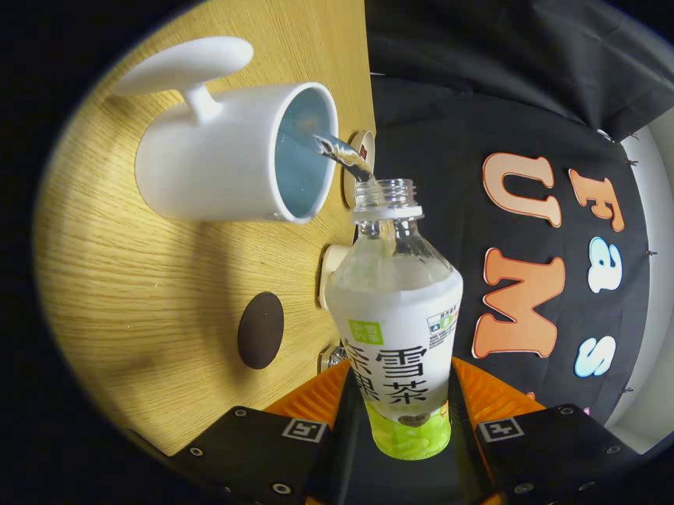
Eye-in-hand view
What's farther from the viewpoint: the dark round coaster at (260,330) or the spot at pixel (298,322)?
[A] the spot at pixel (298,322) [B] the dark round coaster at (260,330)

A

What's farther from the viewpoint: the spot at pixel (281,253) or the spot at pixel (616,262)?
[A] the spot at pixel (281,253) [B] the spot at pixel (616,262)

B

What's farther from the viewpoint: the spot at pixel (302,397) or the spot at pixel (270,415)?
[A] the spot at pixel (302,397) [B] the spot at pixel (270,415)

A

What's farther from the viewpoint: the spot at pixel (392,258) or the spot at pixel (287,298)?
[A] the spot at pixel (287,298) [B] the spot at pixel (392,258)

A

Tell me how far it is between the spot at pixel (281,253) and the dark round coaster at (260,330).
[A] 5.3 cm [B] 10.6 cm [C] 20.9 cm

B

How far are the spot at pixel (287,298) and the spot at pixel (392,258) from each other?
[A] 100.7 cm [B] 51.8 cm [C] 26.6 cm

C

